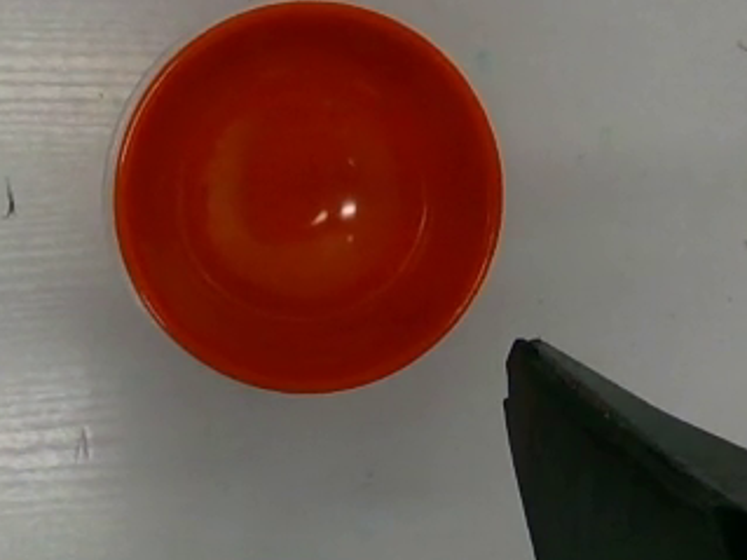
Measured across, the orange bowl comes to 11 centimeters.
